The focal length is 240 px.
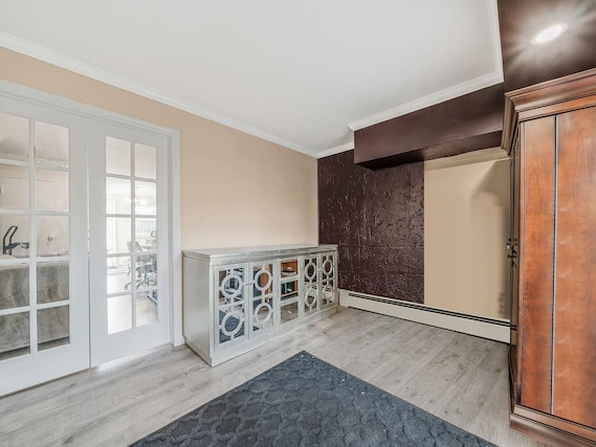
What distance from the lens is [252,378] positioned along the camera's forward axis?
192 centimetres

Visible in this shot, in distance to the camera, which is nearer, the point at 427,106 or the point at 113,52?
the point at 113,52

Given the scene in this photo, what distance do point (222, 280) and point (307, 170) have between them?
7.76 ft

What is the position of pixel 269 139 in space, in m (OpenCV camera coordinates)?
(-0.38, -1.15, 3.33)

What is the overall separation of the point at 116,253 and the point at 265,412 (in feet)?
5.95

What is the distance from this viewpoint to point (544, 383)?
1.30 metres

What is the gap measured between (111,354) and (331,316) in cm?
237

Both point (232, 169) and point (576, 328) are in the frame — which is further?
point (232, 169)

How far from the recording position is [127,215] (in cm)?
225

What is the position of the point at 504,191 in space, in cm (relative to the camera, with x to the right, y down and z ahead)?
(217, -34, 246)

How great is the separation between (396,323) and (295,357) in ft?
4.77

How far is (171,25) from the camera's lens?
159 cm

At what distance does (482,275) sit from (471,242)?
0.38 m

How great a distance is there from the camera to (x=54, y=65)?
1.89 metres

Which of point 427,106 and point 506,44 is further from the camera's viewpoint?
point 427,106

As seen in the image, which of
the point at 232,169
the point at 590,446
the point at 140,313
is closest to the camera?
the point at 590,446

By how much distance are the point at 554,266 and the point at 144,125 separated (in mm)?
3232

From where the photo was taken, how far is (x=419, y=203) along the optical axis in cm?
298

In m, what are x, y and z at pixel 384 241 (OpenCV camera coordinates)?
(1.20, 0.25, 3.25)

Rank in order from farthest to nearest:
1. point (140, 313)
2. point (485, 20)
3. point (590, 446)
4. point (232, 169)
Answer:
1. point (232, 169)
2. point (140, 313)
3. point (485, 20)
4. point (590, 446)

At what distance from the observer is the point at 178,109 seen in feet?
8.24

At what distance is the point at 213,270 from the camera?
7.01 ft

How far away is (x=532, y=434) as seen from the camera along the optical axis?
1.32 metres
